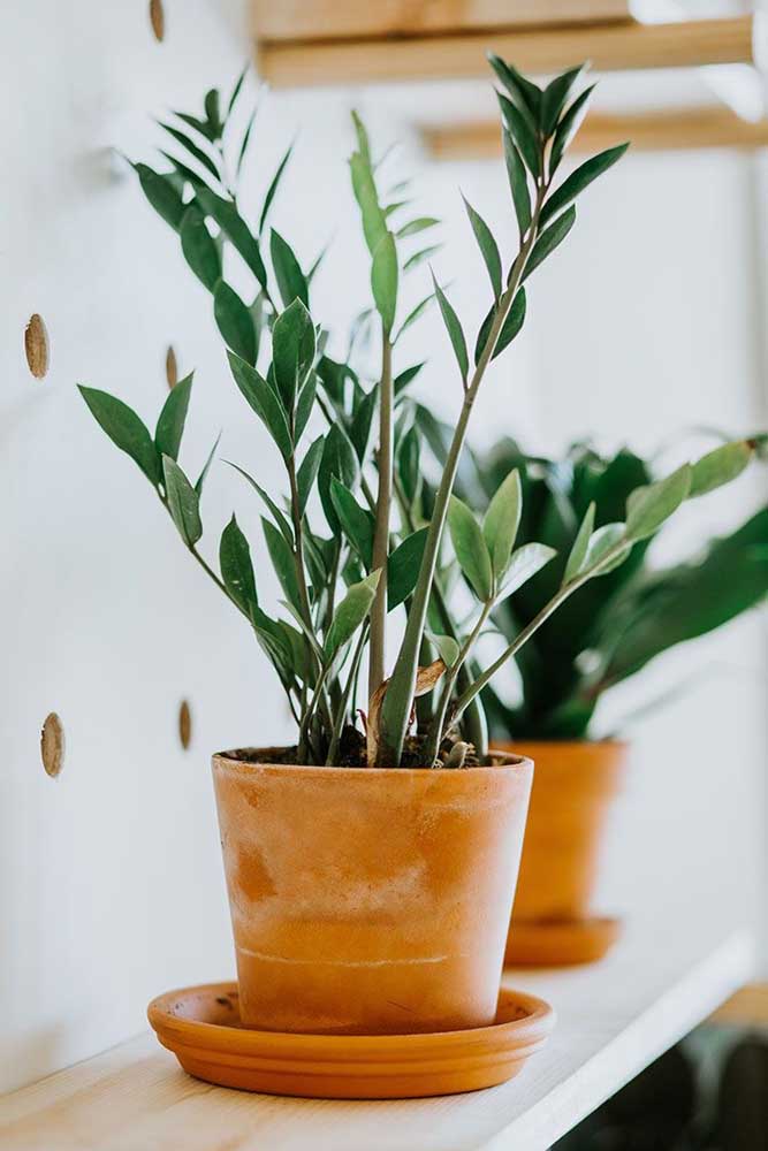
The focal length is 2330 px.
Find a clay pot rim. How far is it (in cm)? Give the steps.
Pixel: (371, 774)
Edges: (214, 764), (532, 769)
Size in the image = √((532 - 214)² + (769 - 764)²) = 318 px
True size ≈ 14.8 cm
Depth = focal length · true size / size in the image = 2330 · 14.8 / 318 = 108.4 cm
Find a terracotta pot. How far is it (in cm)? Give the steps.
Pixel: (370, 892)
Edges: (229, 892), (512, 890)
Size in the image = √((512 - 229)² + (892 - 890)²) = 283 px
True size ≈ 13.0 cm
Depth = focal length · true size / size in the image = 2330 · 13.0 / 283 = 107.0 cm
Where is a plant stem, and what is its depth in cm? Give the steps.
Pixel: (438, 525)
Edges: (378, 764), (539, 189)
Size in the image = √((539 - 378)² + (764 - 189)²) = 597 px
True size ≈ 27.3 cm
Depth = focal length · true size / size in the image = 2330 · 27.3 / 597 = 106.5 cm
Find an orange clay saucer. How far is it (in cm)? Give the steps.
Pixel: (344, 1056)
Edges: (158, 1038), (538, 1049)
Size in the image = √((538 - 158)² + (1049 - 1038)²) = 380 px
True size ≈ 17.3 cm
Depth = focal length · true size / size in the image = 2330 · 17.3 / 380 = 106.1 cm
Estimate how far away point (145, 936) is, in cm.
123.0
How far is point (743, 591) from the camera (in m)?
1.438
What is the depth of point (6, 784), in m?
1.099
